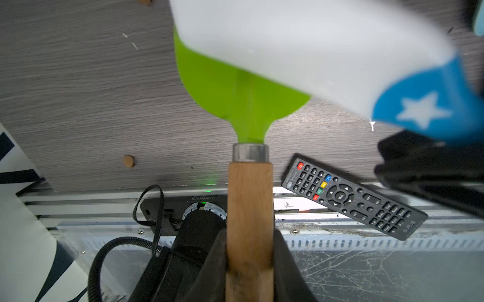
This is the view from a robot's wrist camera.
A shout from the camera bounces off each object. Which of the remote or the green hand trowel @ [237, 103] sends its echo back quicker?
the green hand trowel
Suppose a radar at the camera lens pinged once. Would the echo off the green hand trowel arrive after the echo off the remote?
no
Suppose the green hand trowel stays put and the remote gets nudged away from it. Seen from the camera, does the remote slide right or left?
right
Using top-left origin pixel coordinates, which of the remote or the green hand trowel has the minimum vertical coordinate?
the green hand trowel
Suppose the remote stays put and the green hand trowel gets nudged away from it. Seen from the camera, does the green hand trowel slide right or left?
left
Working up from the photo's lower edge, would the green hand trowel be met later than the remote?
yes
